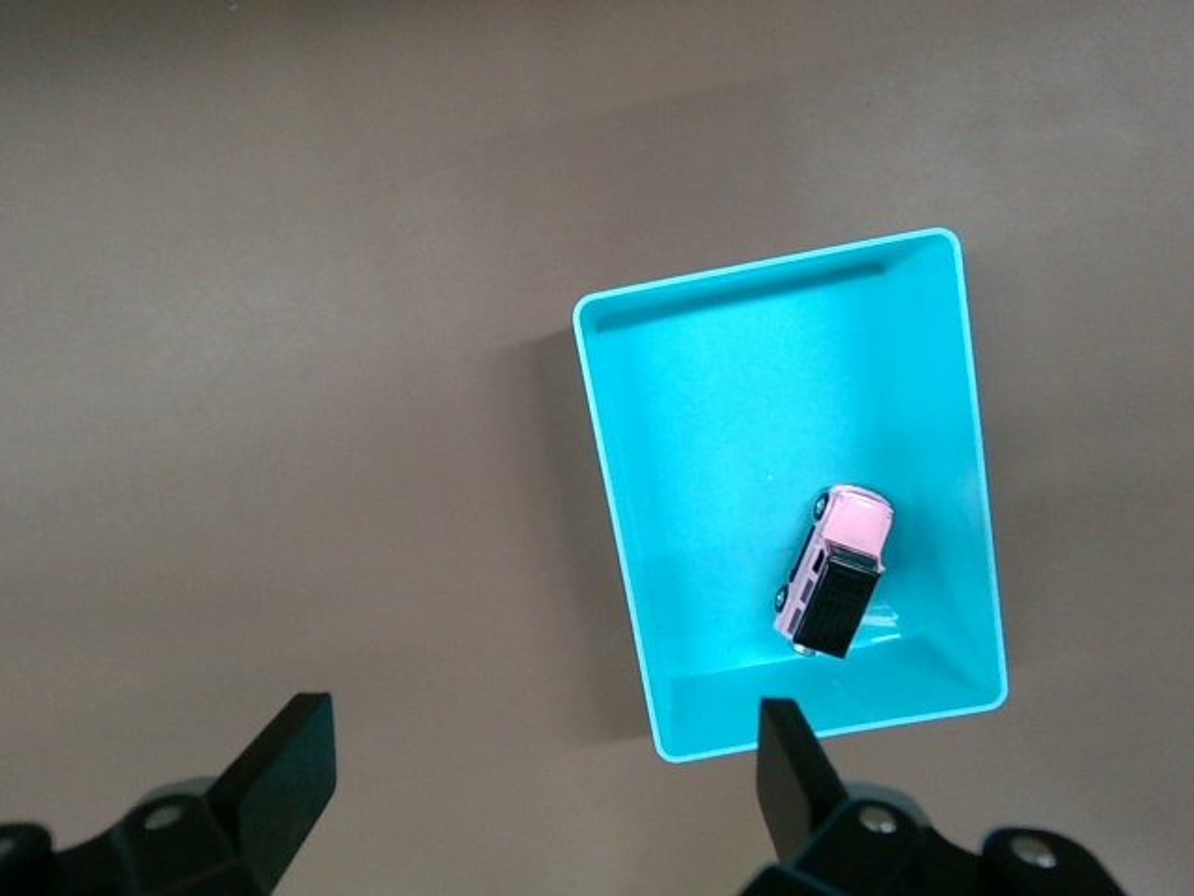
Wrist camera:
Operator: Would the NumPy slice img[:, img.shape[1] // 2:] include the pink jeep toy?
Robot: yes
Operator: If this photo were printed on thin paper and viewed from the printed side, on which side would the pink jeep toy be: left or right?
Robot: right
